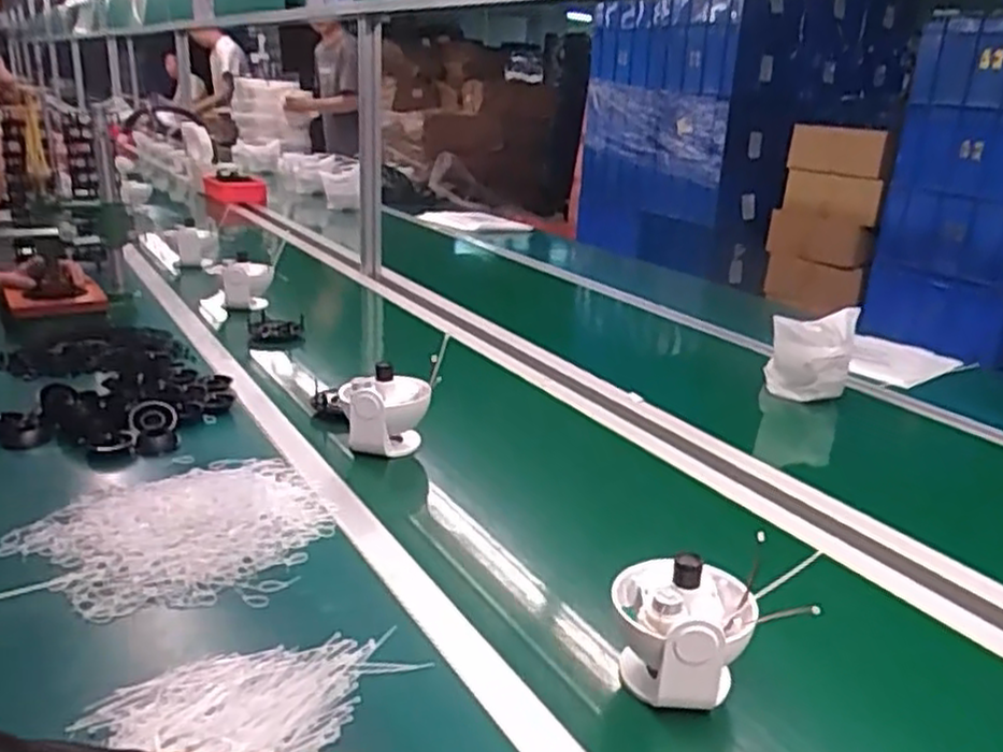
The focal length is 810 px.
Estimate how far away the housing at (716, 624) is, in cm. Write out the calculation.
Edges: (613, 606), (821, 607)
Real size ≈ 17.5 cm
Apparent size = √((821 - 613)² + (607 - 606)²) = 208 px
Depth = focal length · real size / apparent size = 810 · 17.5 / 208 = 68.1 cm
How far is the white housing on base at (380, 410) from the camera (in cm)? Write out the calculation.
Edges: (385, 362), (386, 458)
Real size ≈ 12.9 cm
Apparent size = √((386 - 385)² + (458 - 362)²) = 96 px
Depth = focal length · real size / apparent size = 810 · 12.9 / 96 = 108.8 cm
